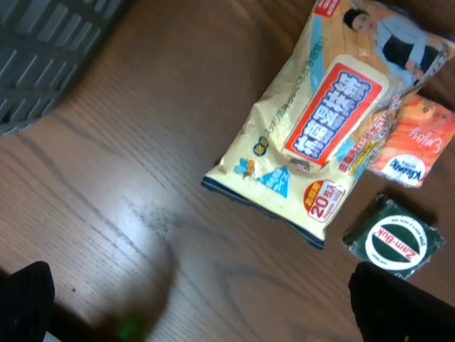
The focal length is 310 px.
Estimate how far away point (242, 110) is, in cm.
30.5
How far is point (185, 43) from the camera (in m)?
0.299
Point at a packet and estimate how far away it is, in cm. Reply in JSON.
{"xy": [427, 127], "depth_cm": 26.4}
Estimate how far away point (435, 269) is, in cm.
31.7
